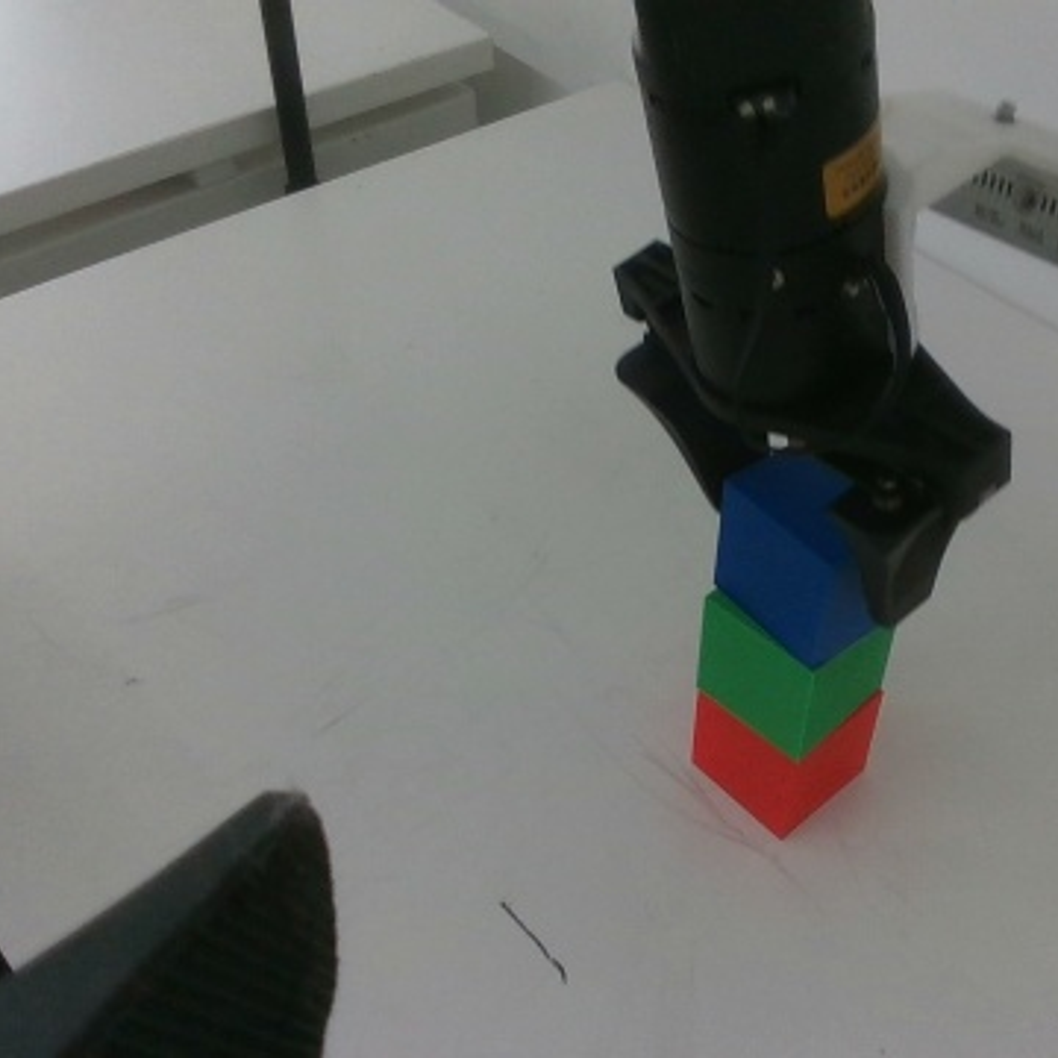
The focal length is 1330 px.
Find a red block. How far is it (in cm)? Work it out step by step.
Pixel: (777, 789)
Edge pixels: (698, 766), (865, 763)
Span in the image = sqrt((865 - 698)**2 + (766 - 763)**2) = 167 px
Real span ~ 6.6 cm
Distance from the camera = focal length * real span / span in the image = 1330 * 6.6 / 167 = 52.6 cm
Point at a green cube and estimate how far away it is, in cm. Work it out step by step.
Pixel: (792, 700)
Edge pixels: (702, 663), (865, 699)
Span in the image = sqrt((865 - 702)**2 + (699 - 663)**2) = 167 px
Real span ~ 6.1 cm
Distance from the camera = focal length * real span / span in the image = 1330 * 6.1 / 167 = 48.6 cm
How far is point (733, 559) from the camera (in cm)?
44.1
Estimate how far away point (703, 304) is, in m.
0.324
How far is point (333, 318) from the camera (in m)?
0.723
